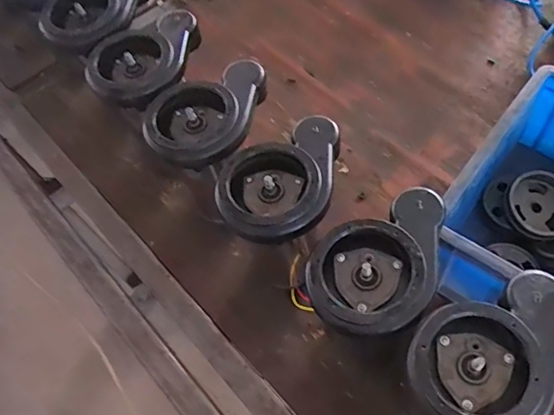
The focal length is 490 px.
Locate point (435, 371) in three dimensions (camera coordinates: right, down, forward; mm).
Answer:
(142, 146, 425)

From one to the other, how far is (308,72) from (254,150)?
1.318 feet

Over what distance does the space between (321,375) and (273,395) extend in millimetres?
65

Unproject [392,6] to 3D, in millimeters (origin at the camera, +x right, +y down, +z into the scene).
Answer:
(227, -395, 967)

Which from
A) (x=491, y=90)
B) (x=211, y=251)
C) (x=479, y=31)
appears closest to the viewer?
(x=211, y=251)

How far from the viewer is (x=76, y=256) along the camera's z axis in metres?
0.715

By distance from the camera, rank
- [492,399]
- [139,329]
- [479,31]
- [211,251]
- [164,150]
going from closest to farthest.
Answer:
[492,399], [164,150], [139,329], [211,251], [479,31]

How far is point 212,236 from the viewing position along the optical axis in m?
0.734

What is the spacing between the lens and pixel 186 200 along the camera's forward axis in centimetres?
76.8

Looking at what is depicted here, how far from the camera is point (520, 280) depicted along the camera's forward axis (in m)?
0.443

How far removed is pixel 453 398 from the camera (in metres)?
0.412

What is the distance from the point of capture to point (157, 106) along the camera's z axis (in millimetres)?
629

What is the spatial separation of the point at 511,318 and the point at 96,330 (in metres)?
1.559

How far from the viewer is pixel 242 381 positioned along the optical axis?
2.028 feet

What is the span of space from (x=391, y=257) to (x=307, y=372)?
0.214 metres

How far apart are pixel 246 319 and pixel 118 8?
488 millimetres

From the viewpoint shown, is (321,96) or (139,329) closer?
(139,329)

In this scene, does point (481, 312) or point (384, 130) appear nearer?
point (481, 312)

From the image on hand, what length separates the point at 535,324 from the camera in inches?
16.53

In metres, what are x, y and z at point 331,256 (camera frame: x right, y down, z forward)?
(0.055, 0.050, 0.493)

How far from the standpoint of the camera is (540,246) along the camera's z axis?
62.6 cm

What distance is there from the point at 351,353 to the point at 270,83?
50.6 cm

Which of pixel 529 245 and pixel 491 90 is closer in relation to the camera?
pixel 529 245
